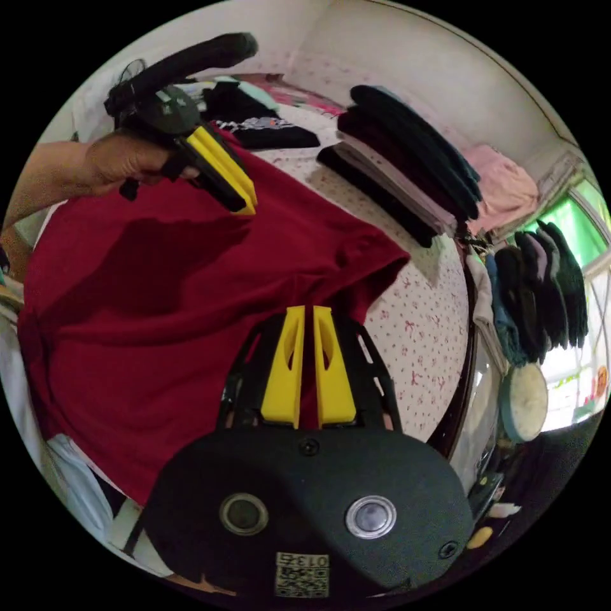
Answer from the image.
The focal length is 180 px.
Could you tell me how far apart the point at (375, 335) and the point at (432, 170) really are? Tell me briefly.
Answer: Around 32.0 centimetres, point to point.
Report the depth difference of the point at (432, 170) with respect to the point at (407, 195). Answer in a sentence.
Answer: Depth difference is -7.4 centimetres.
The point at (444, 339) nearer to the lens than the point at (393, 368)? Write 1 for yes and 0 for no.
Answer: 0
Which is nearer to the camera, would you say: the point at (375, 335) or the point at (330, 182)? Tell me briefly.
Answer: Closer: the point at (375, 335)
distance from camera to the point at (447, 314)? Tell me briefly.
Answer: Roughly 32.4 centimetres from the viewpoint.
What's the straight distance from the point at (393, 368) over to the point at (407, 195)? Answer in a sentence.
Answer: The distance is about 33.9 centimetres.
